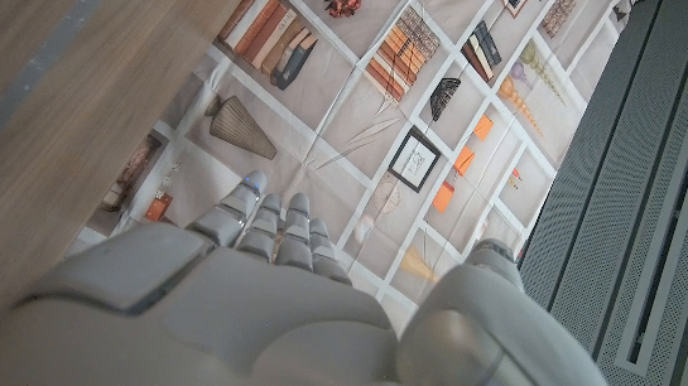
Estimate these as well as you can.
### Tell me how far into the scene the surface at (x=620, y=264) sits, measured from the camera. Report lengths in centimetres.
115.9

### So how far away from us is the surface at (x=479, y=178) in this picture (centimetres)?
71.5

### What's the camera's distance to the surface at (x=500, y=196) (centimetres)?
74.2

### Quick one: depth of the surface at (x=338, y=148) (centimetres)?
58.0

